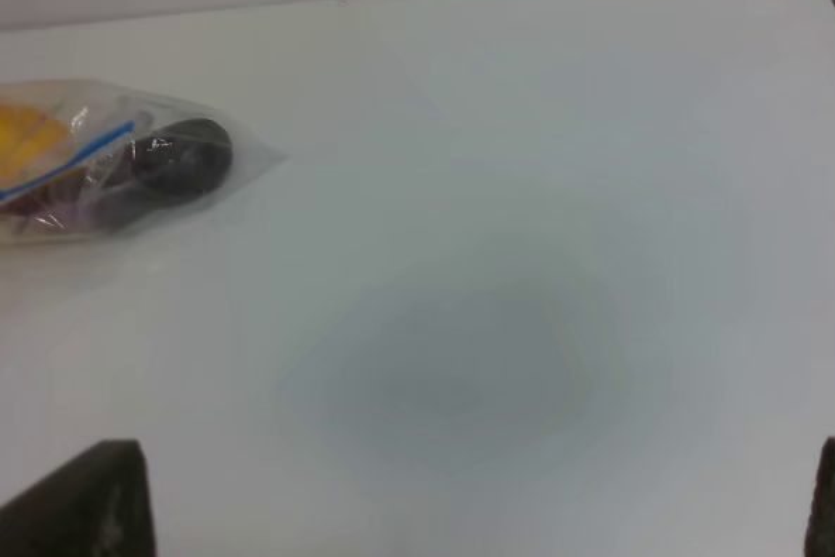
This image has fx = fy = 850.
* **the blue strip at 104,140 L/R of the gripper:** Left.
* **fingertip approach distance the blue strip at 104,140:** 39.9 cm.
